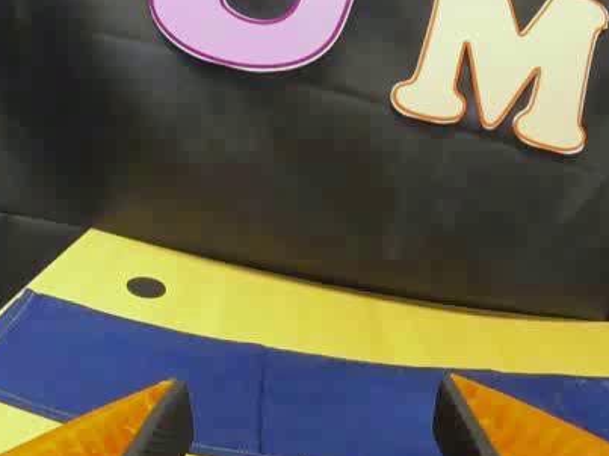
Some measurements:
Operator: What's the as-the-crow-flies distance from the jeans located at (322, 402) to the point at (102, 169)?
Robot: Approx. 449 mm.
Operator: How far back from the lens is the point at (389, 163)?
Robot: Approx. 667 mm.
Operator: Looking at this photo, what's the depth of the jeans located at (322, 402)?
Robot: Approx. 474 mm.
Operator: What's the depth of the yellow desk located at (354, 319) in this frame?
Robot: Approx. 670 mm.
